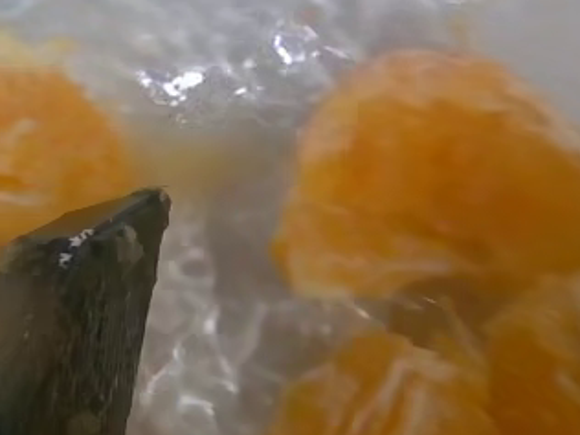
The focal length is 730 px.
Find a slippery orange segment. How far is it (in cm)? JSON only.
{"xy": [446, 188], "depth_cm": 9.7}
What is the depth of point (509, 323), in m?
0.093
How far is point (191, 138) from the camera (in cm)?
12.6
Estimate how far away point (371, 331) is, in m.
0.101
